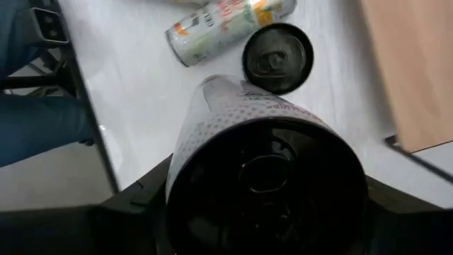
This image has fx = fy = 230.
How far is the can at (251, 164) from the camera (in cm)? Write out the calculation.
Actual span ≈ 5.8 cm
Opposite edges: (170, 165), (359, 164)
Apparent span = √((359 − 170)² + (165 − 164)²) = 189 px
Depth = focal length × actual span ÷ apparent span = 230 × 5.8 ÷ 189 = 7.1 cm
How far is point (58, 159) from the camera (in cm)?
128.2
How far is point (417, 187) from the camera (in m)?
0.334
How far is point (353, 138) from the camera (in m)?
0.331
